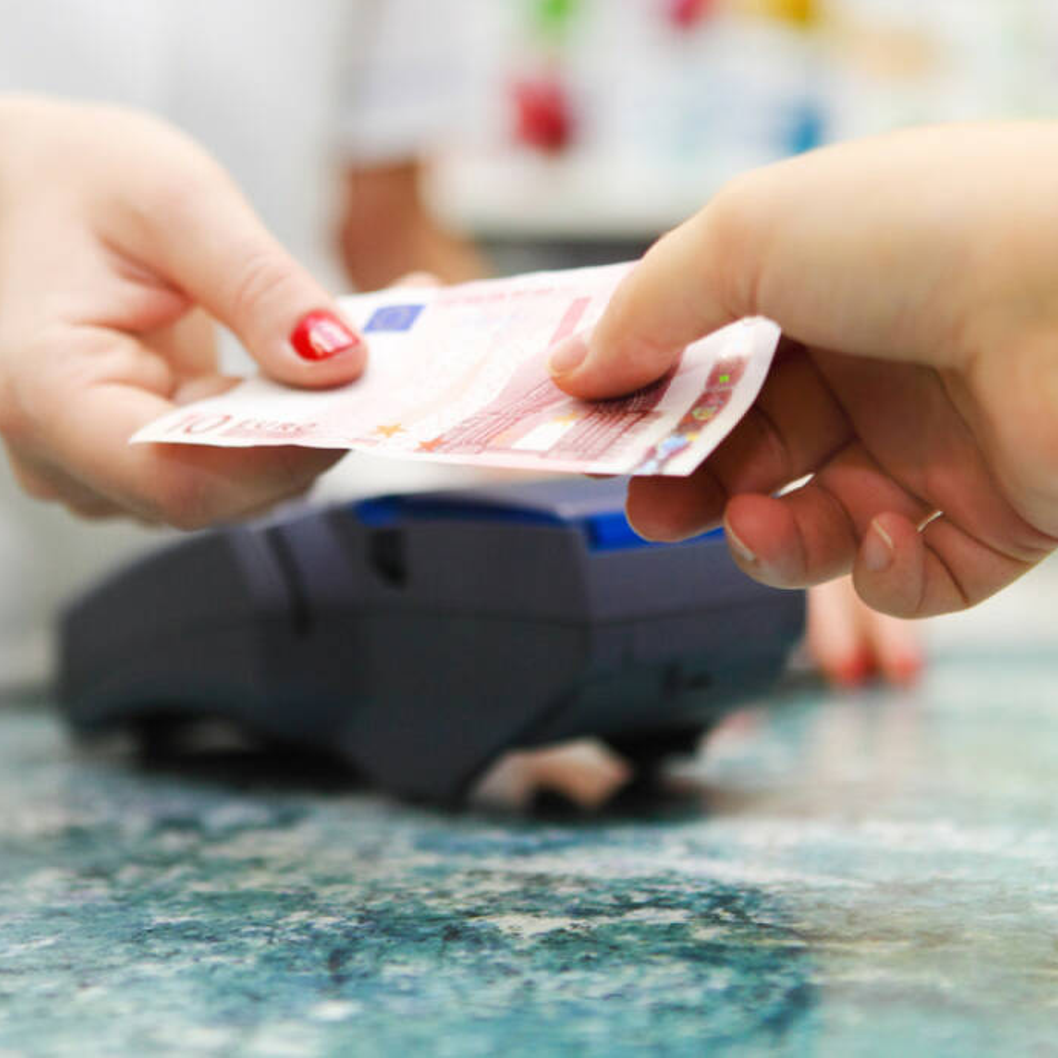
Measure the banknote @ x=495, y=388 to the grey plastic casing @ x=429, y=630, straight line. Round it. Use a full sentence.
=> The vector from the banknote @ x=495, y=388 to the grey plastic casing @ x=429, y=630 has a length of 7 centimetres.
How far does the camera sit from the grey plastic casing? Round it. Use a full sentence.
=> The distance from the camera to the grey plastic casing is 47 centimetres.
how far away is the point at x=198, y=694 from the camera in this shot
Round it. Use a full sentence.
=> The point at x=198, y=694 sits 52 centimetres from the camera.
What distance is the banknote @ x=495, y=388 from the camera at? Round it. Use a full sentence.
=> Looking through the camera, the banknote @ x=495, y=388 is about 43 centimetres away.
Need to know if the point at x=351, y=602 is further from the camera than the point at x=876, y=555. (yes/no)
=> Yes.
